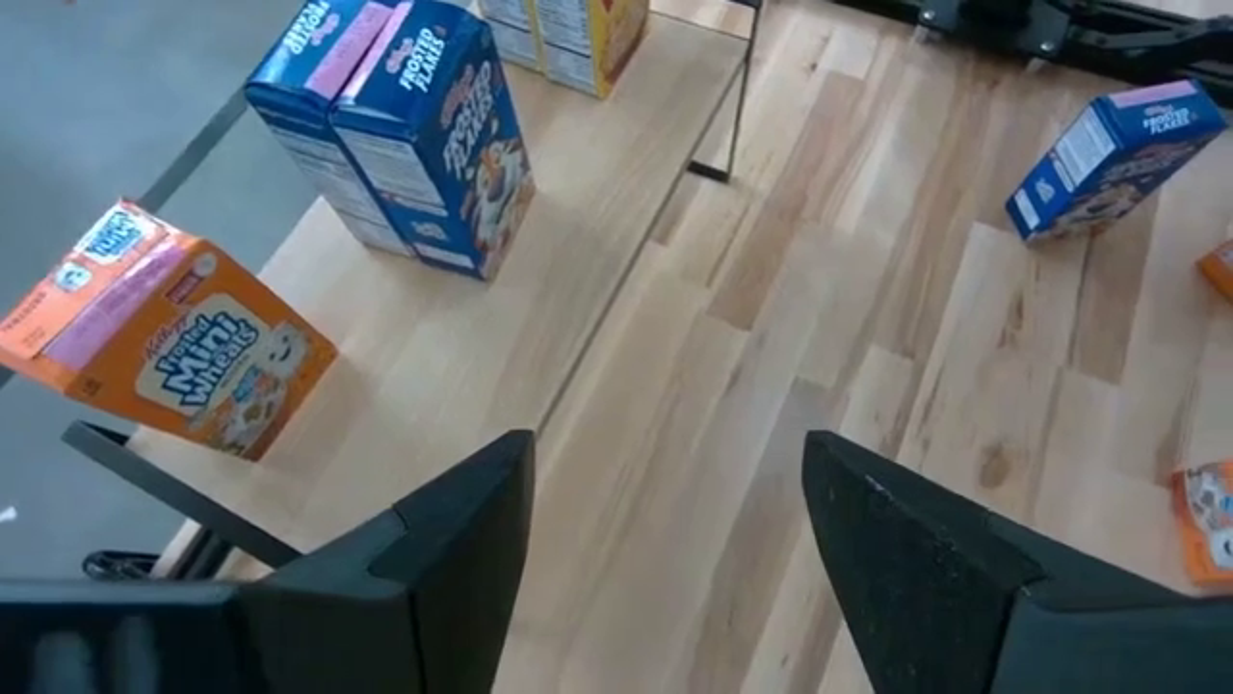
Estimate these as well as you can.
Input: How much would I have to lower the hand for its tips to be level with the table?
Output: approximately 13.7 inches
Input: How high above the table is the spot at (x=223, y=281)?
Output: approximately 9.7 inches
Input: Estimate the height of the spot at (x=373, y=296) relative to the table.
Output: approximately 5.9 inches
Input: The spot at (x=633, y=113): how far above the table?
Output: approximately 5.8 inches
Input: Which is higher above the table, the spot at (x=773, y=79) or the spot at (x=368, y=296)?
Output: the spot at (x=368, y=296)
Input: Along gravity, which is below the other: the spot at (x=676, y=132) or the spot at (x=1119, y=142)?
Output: the spot at (x=1119, y=142)
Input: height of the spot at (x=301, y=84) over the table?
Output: approximately 10.7 inches
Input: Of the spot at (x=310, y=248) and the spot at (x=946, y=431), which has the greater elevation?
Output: the spot at (x=310, y=248)
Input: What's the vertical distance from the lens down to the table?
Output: approximately 17.9 inches
